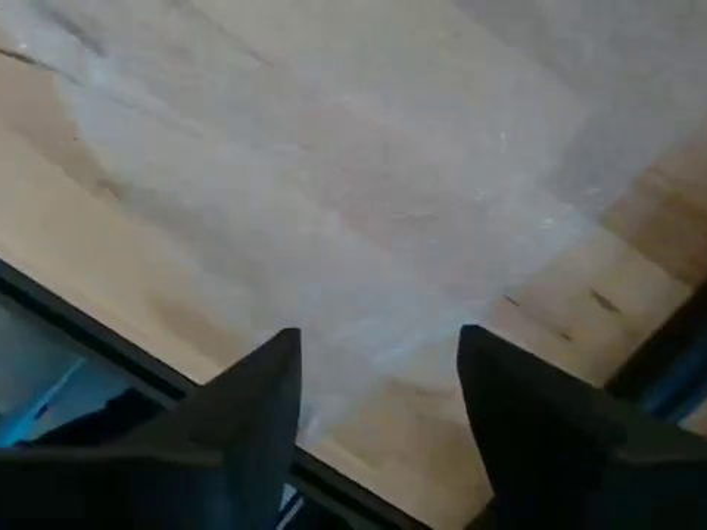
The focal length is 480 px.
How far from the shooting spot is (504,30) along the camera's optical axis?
0.171 m

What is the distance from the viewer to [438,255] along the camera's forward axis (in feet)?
0.637

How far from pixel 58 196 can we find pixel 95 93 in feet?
0.147

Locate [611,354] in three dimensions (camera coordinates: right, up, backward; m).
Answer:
(0.109, -0.038, -0.203)

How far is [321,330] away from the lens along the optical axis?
20.4 centimetres

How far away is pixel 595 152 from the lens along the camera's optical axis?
0.182 m

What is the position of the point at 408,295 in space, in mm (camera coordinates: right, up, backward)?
(23, -13, -199)

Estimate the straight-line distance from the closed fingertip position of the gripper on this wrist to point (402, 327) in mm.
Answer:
95

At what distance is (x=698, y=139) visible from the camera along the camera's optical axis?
0.179 meters

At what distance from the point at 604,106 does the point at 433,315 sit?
10.2 centimetres

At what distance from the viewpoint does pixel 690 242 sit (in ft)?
0.624

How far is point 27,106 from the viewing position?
0.182 meters

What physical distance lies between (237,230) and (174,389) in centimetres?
8.0

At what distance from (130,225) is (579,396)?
179mm

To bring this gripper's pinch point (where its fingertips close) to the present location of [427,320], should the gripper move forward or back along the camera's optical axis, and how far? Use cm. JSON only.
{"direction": "forward", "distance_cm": 9.2}

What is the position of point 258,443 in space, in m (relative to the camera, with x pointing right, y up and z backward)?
(-0.013, -0.025, -0.065)

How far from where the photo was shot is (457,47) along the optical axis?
0.568 ft

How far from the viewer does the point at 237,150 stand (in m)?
0.185

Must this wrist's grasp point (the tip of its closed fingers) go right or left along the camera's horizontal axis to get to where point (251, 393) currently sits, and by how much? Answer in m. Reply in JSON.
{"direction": "left", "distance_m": 0.023}

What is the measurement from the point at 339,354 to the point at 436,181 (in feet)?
0.273

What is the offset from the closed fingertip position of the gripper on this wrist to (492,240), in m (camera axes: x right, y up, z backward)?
(0.047, 0.029, -0.083)

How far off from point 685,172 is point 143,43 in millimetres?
209
